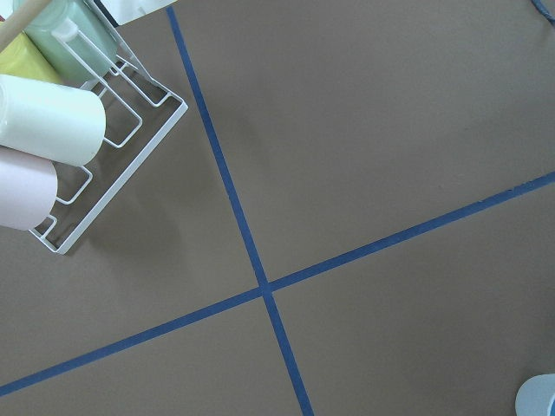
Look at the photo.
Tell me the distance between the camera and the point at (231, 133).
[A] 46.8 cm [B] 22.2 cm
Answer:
[A]
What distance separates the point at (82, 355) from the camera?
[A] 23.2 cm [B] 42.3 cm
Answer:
[B]
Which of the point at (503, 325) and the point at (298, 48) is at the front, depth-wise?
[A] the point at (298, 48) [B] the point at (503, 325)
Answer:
[B]
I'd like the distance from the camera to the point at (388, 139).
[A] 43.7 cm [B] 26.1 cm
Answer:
[A]
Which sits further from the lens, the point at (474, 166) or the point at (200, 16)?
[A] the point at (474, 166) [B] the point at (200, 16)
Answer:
[B]
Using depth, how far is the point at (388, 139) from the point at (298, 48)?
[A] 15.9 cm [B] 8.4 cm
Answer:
[A]
